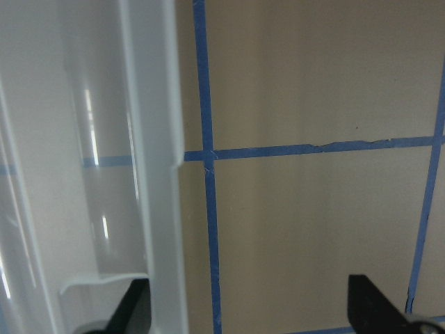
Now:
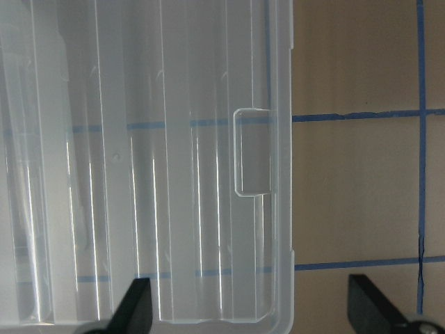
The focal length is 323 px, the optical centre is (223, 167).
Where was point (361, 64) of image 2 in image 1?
[354, 66]
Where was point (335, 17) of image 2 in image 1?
out of view
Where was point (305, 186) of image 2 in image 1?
[260, 244]
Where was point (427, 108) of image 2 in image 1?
[444, 134]
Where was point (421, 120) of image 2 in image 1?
[433, 150]
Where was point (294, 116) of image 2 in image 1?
[244, 149]
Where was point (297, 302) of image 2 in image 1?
out of view
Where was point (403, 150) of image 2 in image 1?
[402, 193]
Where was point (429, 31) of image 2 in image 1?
out of view
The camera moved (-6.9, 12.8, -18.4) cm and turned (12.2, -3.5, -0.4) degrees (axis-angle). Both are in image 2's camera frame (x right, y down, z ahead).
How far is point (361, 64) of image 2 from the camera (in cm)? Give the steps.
Match in image 1: (354, 66)
Lens distortion: small
With the camera's turn undone = (354, 66) rotated by (-12.2, 3.5, 0.4) degrees = (372, 137)
Shift in y = 137 - 64 = 73 px
Pixels from centre = 137 - 167 = -30 px
Depth = (focal length · move down - pixels from centre · move ahead) / shift = (323 · 12.8 - (-30) · (-18.4)) / 73 = (4134.4 - 552) / 73 = 3582.4 / 73 = 49.1 cm
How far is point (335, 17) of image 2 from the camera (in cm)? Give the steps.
Match in image 1: out of view, so can't triangulate
Depth ≈ 48.4 cm
